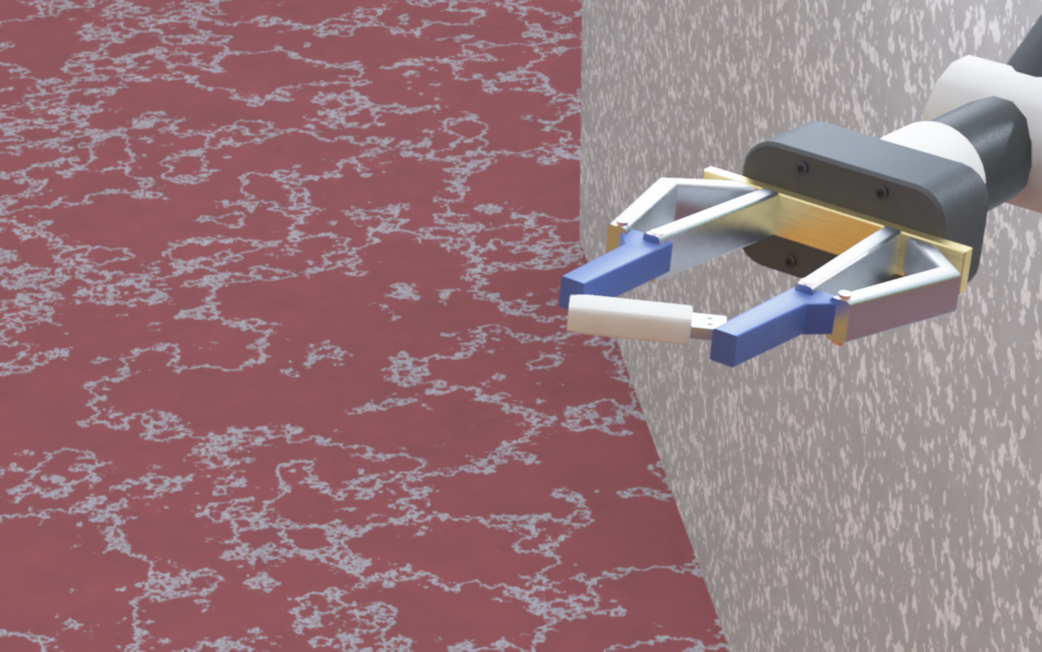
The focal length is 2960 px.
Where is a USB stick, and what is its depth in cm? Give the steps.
Position in the image: (639, 319)
Edges: (568, 312), (714, 328)
Span in the image = sqrt((714 - 568)**2 + (328 - 312)**2) = 147 px
Actual span ~ 4.9 cm
Distance from the camera = focal length * actual span / span in the image = 2960 * 4.9 / 147 = 98.7 cm
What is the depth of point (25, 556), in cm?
263.6
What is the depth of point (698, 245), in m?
1.068
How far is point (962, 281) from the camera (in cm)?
106.7
